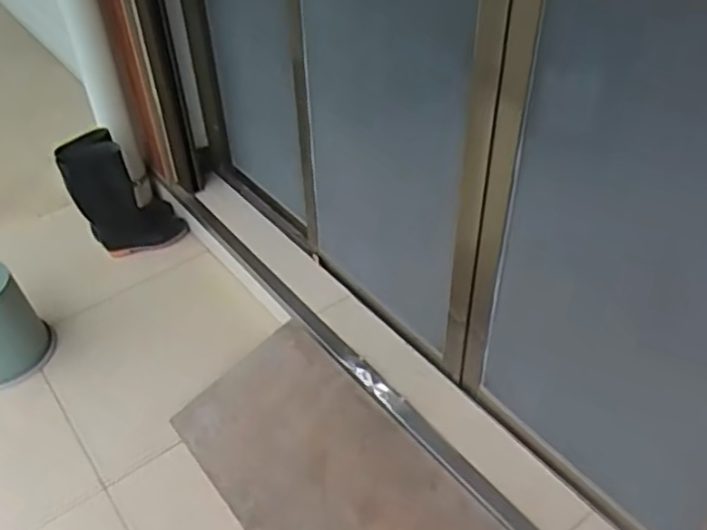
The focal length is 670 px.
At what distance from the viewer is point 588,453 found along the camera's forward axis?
130.8 centimetres

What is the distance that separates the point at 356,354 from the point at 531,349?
0.426 metres

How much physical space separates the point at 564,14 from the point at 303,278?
1013 mm

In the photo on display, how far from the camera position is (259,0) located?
1.536m

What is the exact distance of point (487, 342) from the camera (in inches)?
52.88

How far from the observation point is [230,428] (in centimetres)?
154.4

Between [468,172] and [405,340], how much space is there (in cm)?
54.0

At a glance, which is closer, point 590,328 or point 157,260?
point 590,328

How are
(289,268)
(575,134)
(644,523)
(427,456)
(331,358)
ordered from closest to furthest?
(575,134), (644,523), (427,456), (331,358), (289,268)

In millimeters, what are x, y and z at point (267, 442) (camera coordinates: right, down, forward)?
(-193, 398, 1495)

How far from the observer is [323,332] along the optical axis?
161.6cm

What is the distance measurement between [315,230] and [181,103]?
0.466 meters

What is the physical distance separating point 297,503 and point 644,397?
2.381ft

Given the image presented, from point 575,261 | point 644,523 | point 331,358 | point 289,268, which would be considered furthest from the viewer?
point 289,268

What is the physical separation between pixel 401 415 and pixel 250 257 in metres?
0.628

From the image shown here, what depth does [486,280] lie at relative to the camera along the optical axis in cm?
125.3

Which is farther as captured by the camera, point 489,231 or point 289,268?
point 289,268

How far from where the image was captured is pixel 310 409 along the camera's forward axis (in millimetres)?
1498

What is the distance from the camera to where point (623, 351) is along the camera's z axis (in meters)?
1.182

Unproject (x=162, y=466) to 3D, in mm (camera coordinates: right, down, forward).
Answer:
(-432, 456, 1504)

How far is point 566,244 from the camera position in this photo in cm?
110.4

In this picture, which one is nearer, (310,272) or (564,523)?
(564,523)

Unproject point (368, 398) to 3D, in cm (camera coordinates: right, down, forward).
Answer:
(3.2, 29.7, 147.6)
